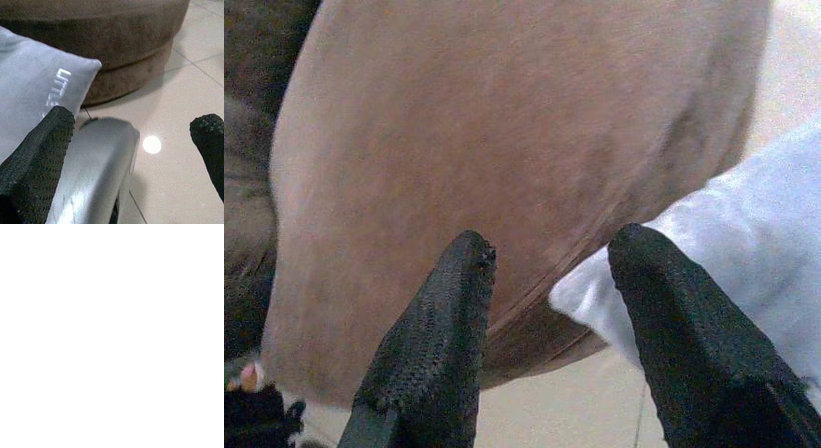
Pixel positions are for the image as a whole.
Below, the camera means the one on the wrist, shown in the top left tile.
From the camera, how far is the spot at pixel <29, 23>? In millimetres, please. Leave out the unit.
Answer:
421
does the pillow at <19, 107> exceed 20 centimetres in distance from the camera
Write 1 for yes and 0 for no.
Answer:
1
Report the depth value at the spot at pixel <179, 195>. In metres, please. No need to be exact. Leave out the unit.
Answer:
0.52
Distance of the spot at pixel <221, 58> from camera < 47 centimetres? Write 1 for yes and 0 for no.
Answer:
0
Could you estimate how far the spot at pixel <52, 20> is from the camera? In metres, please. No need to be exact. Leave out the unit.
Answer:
0.42
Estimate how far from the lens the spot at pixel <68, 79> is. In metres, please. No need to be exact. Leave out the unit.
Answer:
0.37
